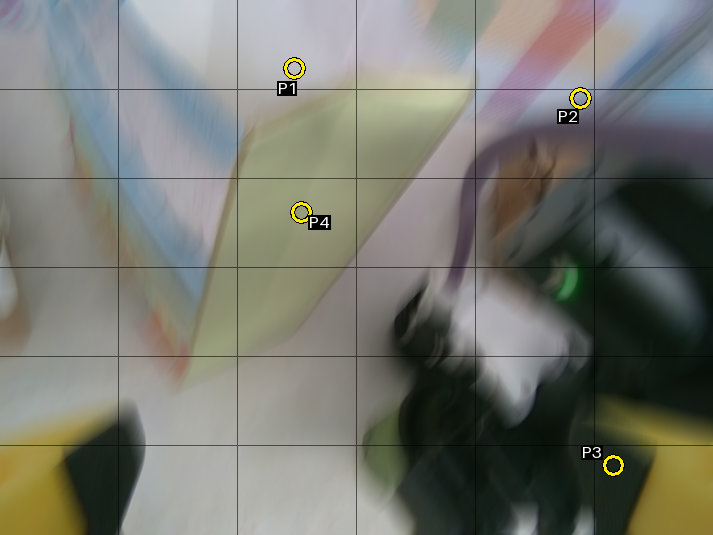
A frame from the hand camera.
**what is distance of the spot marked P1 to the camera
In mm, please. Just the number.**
267

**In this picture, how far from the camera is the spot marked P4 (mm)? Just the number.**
183

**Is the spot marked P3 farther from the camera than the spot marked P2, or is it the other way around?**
spot marked P2

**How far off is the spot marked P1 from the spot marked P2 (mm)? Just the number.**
682

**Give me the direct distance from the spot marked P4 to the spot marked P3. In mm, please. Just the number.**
138

